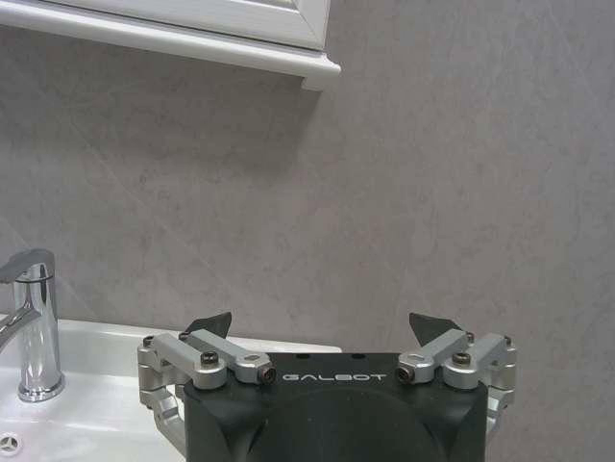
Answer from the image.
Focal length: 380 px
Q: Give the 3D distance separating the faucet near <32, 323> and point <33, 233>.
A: approx. 13.4 cm
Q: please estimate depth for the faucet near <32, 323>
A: approx. 44.2 cm
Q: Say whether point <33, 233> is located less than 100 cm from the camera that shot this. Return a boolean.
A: true
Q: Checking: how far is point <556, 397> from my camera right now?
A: approx. 64.6 cm
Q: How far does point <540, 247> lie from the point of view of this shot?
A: approx. 57.4 cm
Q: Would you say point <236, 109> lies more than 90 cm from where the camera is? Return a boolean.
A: false
